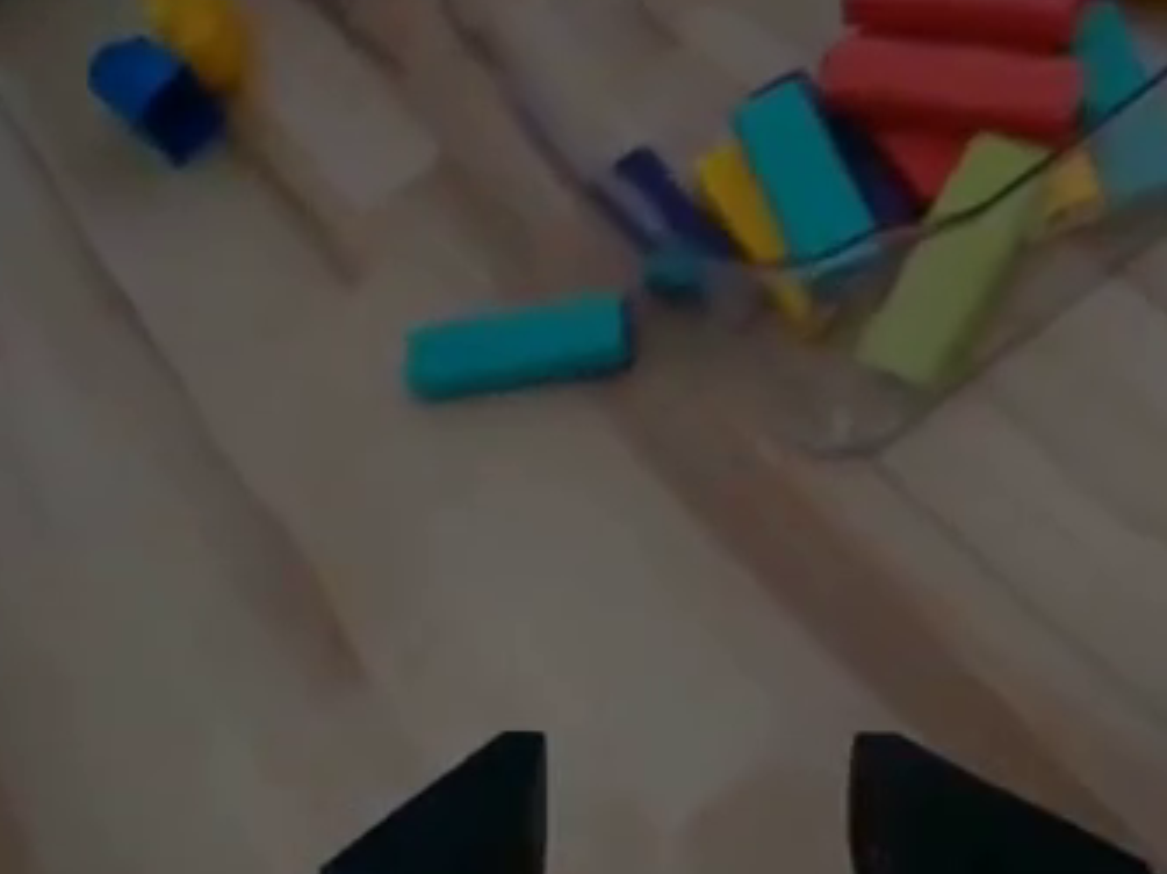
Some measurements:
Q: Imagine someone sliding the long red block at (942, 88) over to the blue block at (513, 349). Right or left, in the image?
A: Left
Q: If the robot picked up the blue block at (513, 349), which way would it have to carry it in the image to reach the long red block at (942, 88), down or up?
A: Up
